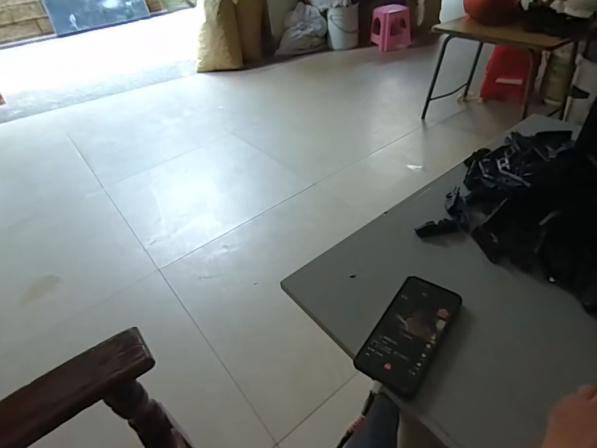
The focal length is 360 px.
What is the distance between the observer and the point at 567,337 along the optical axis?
1.448 ft

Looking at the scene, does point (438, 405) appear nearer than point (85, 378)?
Yes

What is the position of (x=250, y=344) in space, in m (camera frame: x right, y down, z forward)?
(-0.153, 0.385, 1.151)

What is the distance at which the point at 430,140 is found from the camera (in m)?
2.039

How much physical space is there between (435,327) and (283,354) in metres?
0.736

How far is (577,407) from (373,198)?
1.421 metres

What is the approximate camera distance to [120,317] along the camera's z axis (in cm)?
127.0

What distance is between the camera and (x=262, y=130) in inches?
87.85

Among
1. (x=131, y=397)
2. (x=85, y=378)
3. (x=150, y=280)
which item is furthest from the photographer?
(x=150, y=280)

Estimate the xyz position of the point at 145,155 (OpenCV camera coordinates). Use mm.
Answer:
(-960, -432, 2259)

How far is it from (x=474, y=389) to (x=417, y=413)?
0.244 feet

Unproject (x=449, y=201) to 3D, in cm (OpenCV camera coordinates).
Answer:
(27.8, -4.1, 66.2)

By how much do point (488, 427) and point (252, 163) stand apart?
5.711 ft

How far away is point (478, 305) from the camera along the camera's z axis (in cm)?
49.4

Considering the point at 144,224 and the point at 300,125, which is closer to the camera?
the point at 144,224

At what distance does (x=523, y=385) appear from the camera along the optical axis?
416 mm

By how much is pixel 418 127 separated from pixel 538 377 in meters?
1.940

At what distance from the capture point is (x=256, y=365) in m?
1.095

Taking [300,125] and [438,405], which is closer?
[438,405]

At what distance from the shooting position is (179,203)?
70.59 inches

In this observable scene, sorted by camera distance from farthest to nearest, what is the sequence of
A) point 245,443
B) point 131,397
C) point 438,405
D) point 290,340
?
point 290,340 > point 245,443 > point 131,397 > point 438,405

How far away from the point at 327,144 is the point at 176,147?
37.36 inches

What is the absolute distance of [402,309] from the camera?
1.652 feet
